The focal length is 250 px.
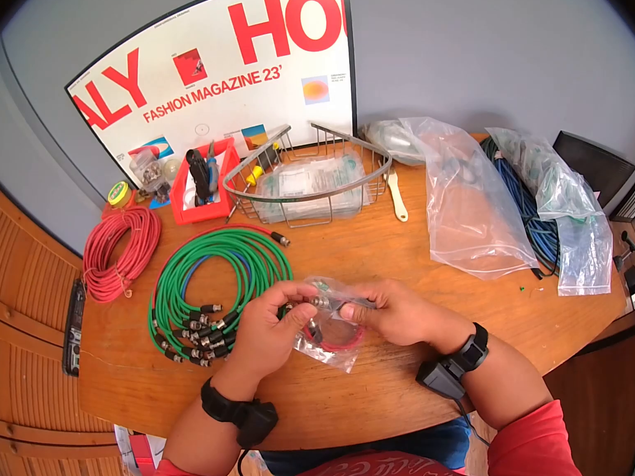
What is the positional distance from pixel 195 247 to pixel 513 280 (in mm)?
587

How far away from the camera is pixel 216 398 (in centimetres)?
23.4

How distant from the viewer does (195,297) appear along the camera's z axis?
15.81 inches

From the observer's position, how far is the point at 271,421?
0.737 ft

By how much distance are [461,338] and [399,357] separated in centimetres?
10.5

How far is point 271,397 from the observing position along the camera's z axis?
0.31m

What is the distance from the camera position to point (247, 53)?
1.162 feet

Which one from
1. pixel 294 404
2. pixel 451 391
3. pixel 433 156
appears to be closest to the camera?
pixel 451 391

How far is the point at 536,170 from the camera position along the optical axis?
1.136ft

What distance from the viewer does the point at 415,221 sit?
1.411ft

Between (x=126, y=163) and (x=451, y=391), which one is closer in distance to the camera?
(x=451, y=391)

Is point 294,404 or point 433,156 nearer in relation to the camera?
point 294,404

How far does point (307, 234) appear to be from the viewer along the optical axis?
0.44 meters

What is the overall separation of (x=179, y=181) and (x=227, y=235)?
167mm

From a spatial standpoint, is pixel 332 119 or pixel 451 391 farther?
pixel 332 119

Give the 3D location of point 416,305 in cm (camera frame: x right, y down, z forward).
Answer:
(11.4, 7.6, 26.7)

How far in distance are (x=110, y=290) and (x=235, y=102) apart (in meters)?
0.46

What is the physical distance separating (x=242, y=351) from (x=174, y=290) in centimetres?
23.3

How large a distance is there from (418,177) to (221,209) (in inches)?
15.48

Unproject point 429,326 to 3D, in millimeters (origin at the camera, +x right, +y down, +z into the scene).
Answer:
(127, 97, 253)

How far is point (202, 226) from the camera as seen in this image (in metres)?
0.50

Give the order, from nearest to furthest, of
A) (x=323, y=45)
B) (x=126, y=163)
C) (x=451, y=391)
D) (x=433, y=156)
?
(x=451, y=391) < (x=323, y=45) < (x=433, y=156) < (x=126, y=163)

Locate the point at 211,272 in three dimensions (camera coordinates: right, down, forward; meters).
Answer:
(-0.191, 0.060, 0.425)
